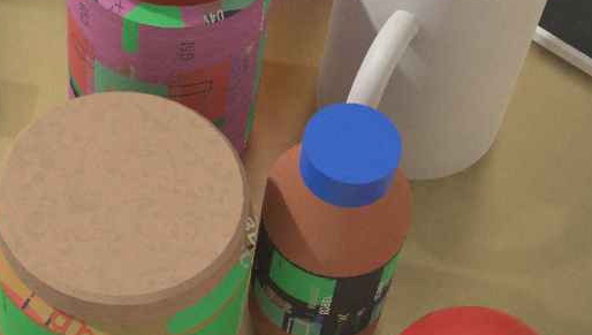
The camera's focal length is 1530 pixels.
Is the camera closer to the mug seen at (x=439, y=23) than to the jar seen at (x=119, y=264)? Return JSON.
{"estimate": false}
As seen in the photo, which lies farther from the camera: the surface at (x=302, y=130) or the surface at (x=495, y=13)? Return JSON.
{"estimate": "surface at (x=302, y=130)"}
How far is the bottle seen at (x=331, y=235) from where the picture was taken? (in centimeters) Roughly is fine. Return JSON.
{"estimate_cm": 47}
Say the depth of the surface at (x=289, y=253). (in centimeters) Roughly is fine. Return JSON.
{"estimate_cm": 48}
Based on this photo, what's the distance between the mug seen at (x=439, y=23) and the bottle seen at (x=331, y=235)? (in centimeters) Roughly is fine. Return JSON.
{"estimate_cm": 8}
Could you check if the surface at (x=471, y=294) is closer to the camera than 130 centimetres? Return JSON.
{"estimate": true}
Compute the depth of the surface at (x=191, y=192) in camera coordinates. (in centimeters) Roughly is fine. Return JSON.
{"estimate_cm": 45}
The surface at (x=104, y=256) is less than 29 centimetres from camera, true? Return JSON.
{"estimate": false}
